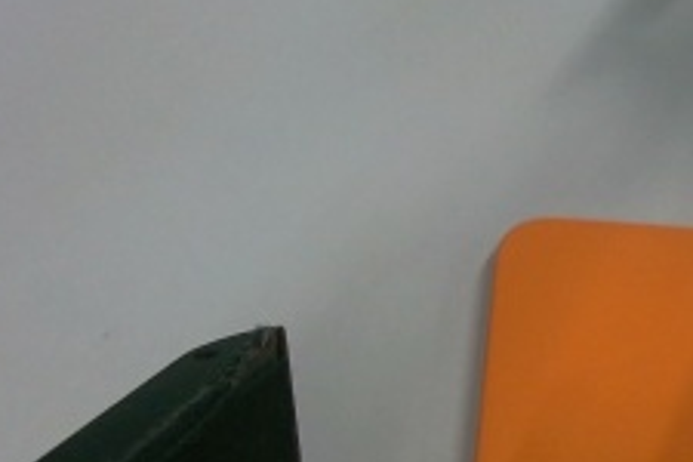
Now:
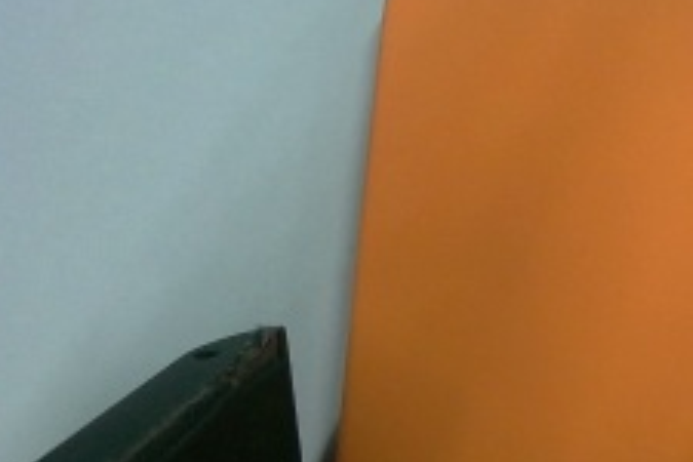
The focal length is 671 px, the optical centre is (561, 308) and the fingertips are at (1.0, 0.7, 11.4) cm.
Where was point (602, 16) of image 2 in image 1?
[641, 267]
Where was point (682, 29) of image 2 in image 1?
out of view
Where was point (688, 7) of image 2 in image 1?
out of view
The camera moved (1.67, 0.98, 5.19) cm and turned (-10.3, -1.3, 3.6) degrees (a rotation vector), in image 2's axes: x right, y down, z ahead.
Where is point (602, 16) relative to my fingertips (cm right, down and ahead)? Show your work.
Same point in image 1: (641, 267)
Lens distortion: small
Without the rotation = (641, 267) rotated by (10.3, 1.3, -3.6) degrees = (652, 137)
Disparity in y = 137 - 16 = 121 px
Pixels from centre = 137 - 308 = -171 px
Depth = (focal length · move down - pixels from centre · move ahead) / disparity = (671 · 0.98 - (-171) · 5.19) / 121 = (657.58 - (-887.49)) / 121 = 1545.07 / 121 = 12.8 cm
Right of the camera = (x - centre x) · depth / focal length = (602 - 561) · 12.8 / 671 = 0.8 cm
Down from the camera = (y - centre y) · depth / focal length = (16 - 308) · 12.8 / 671 = -5.6 cm
Offset = (right, down, depth) - fingertips = (0.8, -5.6, 12.8) - (1.0, 0.7, 11.4) = (-0.2, -6.3, 1.4) cm
If I closed now, would that point be between the fingertips? no
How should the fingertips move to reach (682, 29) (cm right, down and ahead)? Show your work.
Same point in image 1: out of view, so can't triangulate
Depth ≈ 11.9 cm
Right of the camera = (x - centre x) · depth / focal length = (682 - 561) · 11.9 / 671 = 2.1 cm
Down from the camera = (y - centre y) · depth / focal length = (29 - 308) · 11.9 / 671 = -4.9 cm
Offset = (right, down, depth) - fingertips = (2.1, -4.9, 11.9) - (1.0, 0.7, 11.4) = (1.1, -5.6, 0.5) cm
If I closed now, would that point be between the fingertips? no
